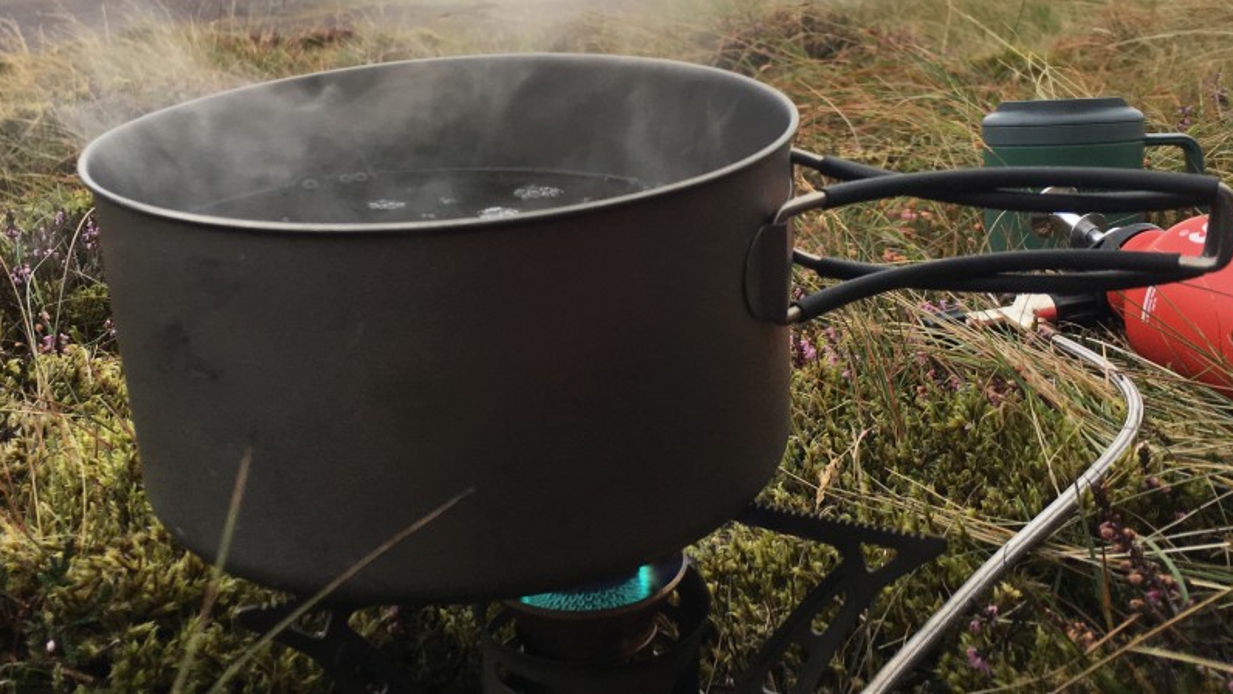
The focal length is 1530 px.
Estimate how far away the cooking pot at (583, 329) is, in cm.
38.2
